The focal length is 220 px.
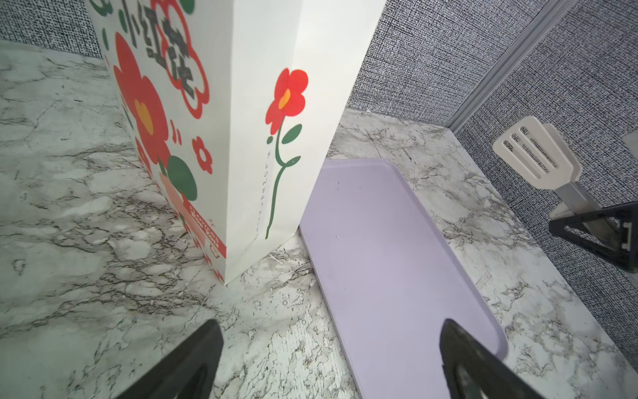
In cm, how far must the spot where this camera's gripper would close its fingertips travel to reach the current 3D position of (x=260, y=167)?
10.8

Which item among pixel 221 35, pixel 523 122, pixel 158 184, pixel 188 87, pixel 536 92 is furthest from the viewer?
pixel 536 92

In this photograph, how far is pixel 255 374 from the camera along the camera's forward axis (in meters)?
0.223

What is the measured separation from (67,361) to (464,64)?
910 millimetres

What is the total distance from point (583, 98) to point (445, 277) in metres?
0.568

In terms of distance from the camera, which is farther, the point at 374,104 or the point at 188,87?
the point at 374,104

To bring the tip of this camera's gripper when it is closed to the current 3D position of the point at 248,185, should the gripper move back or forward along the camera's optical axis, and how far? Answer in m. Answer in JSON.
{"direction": "forward", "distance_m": 0.060}

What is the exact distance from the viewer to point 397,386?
0.262 metres

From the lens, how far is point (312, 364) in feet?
0.805

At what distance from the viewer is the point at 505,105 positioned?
681 mm

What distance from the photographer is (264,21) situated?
0.087 m

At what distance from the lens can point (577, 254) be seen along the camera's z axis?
21.84 inches

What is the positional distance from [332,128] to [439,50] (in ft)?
1.936

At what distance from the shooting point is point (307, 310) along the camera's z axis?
0.274 m

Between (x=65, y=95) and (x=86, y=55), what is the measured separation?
127 mm

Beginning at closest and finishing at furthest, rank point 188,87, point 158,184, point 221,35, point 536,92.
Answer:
point 221,35 < point 188,87 < point 158,184 < point 536,92

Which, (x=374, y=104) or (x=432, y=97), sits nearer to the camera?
(x=374, y=104)

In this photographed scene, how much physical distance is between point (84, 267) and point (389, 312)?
0.349 meters

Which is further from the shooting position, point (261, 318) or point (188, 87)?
point (261, 318)

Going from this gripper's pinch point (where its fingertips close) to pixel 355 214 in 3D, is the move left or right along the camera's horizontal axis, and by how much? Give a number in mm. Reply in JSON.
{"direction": "right", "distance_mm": 46}

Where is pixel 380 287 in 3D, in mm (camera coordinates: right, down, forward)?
(75, 113, 326)

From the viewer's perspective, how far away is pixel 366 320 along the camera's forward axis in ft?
0.961

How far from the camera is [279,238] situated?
0.293 meters

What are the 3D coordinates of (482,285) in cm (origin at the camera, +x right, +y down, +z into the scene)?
(28.4, 14.0, 41.1)

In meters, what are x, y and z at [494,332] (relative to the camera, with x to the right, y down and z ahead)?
(0.265, 0.191, 0.356)

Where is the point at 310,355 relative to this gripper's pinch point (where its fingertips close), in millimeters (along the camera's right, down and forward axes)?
(-19, 107, 155)

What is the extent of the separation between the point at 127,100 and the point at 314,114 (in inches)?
7.00
